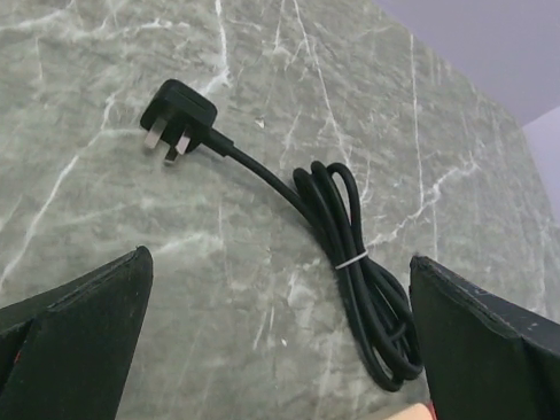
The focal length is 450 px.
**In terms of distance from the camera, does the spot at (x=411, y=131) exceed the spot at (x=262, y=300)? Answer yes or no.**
Yes

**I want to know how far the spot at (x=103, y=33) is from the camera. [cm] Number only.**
27.4

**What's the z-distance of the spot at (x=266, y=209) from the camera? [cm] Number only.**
30.1

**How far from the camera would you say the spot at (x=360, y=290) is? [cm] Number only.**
29.8

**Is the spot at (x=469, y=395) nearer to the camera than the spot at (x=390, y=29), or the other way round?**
spot at (x=469, y=395)

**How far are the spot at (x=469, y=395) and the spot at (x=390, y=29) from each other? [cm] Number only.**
56.4

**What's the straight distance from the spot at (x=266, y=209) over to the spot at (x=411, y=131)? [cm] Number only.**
26.2

